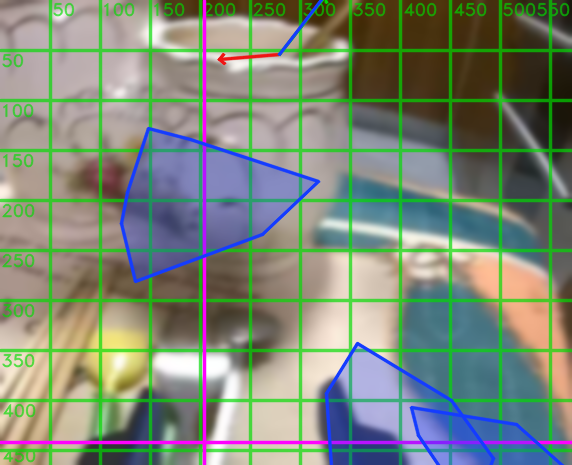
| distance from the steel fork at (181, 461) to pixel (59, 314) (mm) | 84 |
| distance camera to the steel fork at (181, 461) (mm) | 123 |
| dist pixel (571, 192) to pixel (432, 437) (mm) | 621 |
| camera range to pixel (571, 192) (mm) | 601 |
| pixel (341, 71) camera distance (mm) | 157 |
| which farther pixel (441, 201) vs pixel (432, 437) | pixel (441, 201) |
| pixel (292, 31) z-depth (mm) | 191 |
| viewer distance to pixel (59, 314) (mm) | 166 |
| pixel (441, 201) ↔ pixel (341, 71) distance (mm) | 140 |
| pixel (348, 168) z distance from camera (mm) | 287 |
